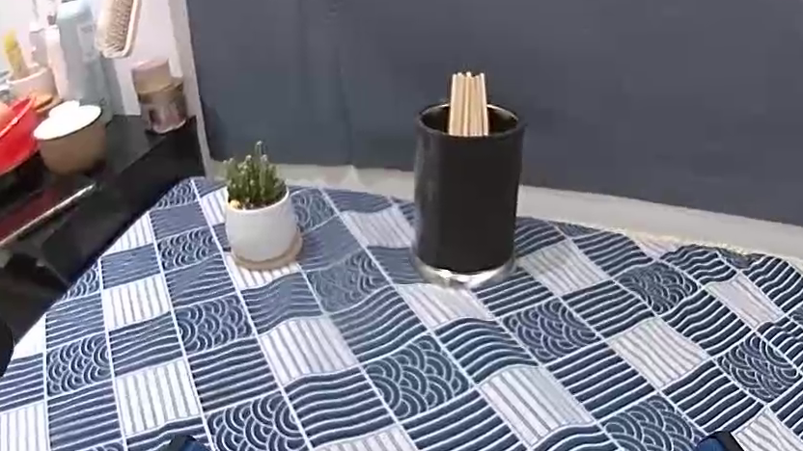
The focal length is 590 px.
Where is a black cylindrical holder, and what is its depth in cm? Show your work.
Location: (467, 199)
Edges: (415, 193), (518, 195)
Apparent size = √((518 − 415)² + (195 − 193)²) = 103 px
Actual size ≈ 10.1 cm
Depth = focal length × actual size ÷ apparent size = 590 × 10.1 ÷ 103 = 57.9 cm
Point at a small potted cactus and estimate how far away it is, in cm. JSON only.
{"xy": [260, 207], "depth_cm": 60.8}
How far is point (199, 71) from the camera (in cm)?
77.3
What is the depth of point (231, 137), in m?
0.827
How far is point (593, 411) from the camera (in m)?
0.480
